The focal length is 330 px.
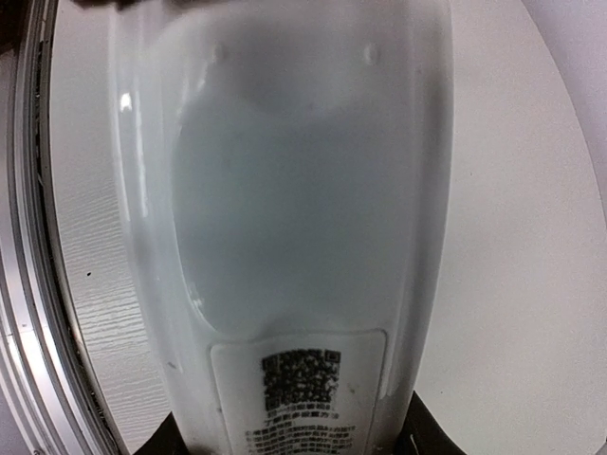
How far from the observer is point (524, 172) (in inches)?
12.94

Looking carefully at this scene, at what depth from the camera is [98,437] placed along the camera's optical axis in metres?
0.219

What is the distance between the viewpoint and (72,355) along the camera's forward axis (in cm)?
22.6

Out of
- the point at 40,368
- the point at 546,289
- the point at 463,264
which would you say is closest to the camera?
the point at 40,368

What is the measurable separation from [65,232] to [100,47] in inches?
7.49

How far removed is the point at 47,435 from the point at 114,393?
0.097 m

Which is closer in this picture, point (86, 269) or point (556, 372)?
point (86, 269)

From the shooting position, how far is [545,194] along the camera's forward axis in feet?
1.096

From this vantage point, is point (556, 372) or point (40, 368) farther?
point (556, 372)

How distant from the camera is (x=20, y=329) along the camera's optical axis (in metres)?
0.212

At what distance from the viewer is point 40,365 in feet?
0.700

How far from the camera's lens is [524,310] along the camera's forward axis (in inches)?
12.25

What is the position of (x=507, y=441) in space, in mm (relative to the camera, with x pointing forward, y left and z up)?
(294, -270, -273)

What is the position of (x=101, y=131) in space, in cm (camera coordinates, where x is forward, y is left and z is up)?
(25.2, 17.7, 8.8)

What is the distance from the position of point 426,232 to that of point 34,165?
0.380 m

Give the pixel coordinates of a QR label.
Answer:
(301, 378)

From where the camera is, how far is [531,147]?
33.7 centimetres

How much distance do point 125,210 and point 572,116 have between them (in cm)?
61.5
